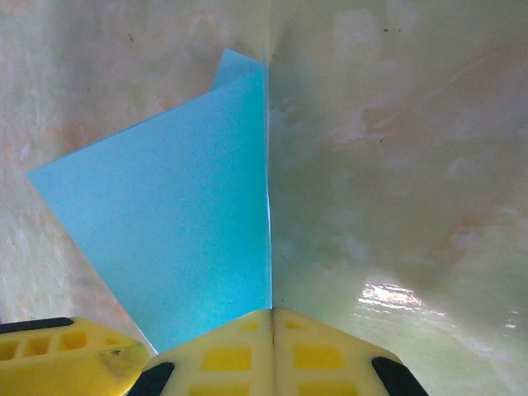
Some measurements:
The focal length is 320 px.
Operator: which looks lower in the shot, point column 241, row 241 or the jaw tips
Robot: In the shot, the jaw tips appear lower than point column 241, row 241.
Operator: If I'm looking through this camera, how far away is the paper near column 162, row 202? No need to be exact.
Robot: The depth is 115 millimetres.
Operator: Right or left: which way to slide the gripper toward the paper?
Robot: Should be left.
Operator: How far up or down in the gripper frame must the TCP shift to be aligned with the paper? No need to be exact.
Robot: 23 millimetres up in the tool frame.
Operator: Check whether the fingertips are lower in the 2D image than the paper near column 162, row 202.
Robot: Yes.
